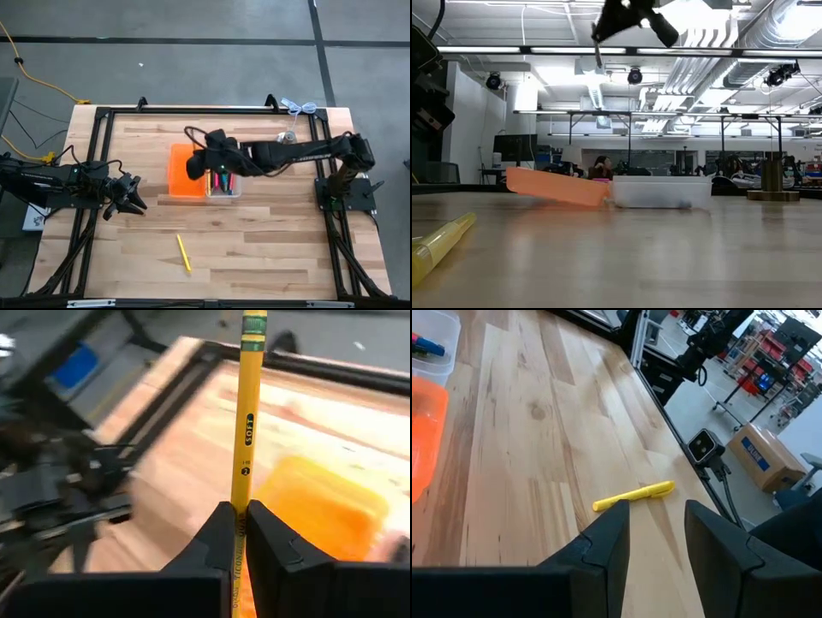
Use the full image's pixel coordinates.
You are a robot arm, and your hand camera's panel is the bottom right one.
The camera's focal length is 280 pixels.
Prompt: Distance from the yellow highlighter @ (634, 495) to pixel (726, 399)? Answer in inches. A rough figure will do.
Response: 151 inches

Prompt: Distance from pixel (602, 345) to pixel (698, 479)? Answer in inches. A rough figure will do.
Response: 17 inches

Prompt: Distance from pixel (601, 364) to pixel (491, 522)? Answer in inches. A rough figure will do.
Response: 18 inches

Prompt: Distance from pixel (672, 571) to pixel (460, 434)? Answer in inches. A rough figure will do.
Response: 9 inches

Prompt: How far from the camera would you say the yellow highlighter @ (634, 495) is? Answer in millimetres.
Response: 318 millimetres

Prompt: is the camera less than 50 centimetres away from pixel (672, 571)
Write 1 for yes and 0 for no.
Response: 1

